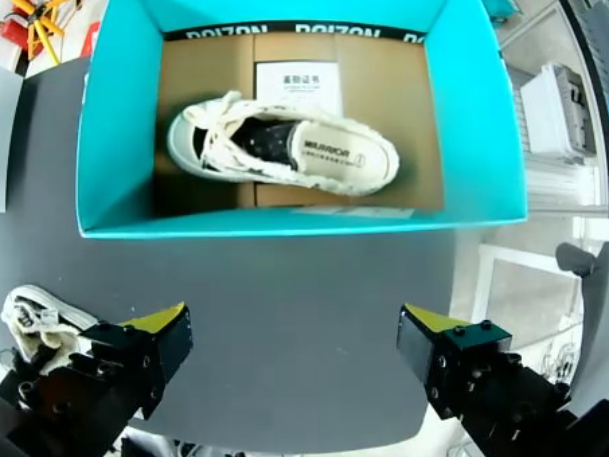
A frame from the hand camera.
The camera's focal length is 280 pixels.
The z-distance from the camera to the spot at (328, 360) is 364 millimeters.
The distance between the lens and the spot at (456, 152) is 306 millimeters.
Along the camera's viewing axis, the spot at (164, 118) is 328 millimeters out.
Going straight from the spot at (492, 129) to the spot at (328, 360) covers 350 millimeters.
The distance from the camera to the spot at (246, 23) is 298 millimeters.
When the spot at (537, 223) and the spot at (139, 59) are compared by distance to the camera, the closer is the spot at (139, 59).
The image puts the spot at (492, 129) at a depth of 232 millimeters.
